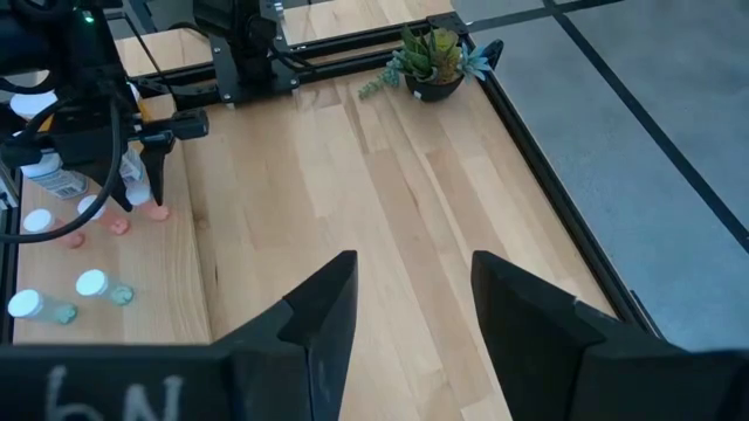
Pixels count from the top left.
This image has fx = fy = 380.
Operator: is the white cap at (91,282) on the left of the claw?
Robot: Yes
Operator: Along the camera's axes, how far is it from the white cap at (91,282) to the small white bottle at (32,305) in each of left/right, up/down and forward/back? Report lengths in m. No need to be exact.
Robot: 0.05 m left; 0.02 m down; 0.01 m back
